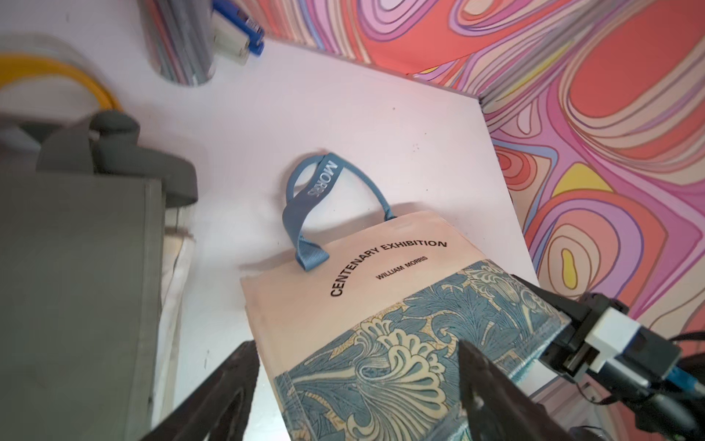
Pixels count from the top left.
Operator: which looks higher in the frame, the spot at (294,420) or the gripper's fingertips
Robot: The gripper's fingertips.
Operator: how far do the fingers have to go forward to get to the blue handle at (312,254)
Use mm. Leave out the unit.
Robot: 195
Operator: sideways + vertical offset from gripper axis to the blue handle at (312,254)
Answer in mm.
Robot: 53 left, then 93 down
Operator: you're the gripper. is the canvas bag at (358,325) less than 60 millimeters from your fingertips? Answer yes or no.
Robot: No.
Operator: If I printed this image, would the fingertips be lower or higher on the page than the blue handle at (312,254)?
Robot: Lower.
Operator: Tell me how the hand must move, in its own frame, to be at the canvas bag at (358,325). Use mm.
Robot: 4 right, then 99 down, then 99 forward
